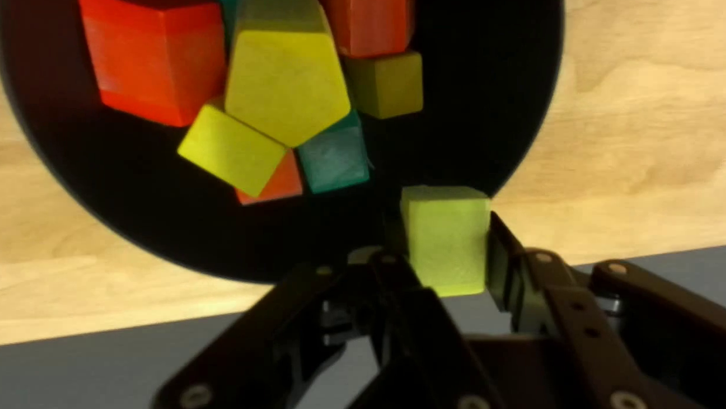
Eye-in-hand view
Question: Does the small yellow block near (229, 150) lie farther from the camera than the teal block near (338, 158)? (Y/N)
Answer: N

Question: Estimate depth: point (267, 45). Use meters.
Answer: Around 0.118 m

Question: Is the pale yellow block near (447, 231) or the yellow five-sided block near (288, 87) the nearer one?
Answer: The yellow five-sided block

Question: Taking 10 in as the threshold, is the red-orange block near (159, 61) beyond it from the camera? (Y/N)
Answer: N

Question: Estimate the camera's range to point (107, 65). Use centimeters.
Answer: Around 14.2 cm

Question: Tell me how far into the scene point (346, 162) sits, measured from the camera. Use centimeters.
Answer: Around 17.8 cm

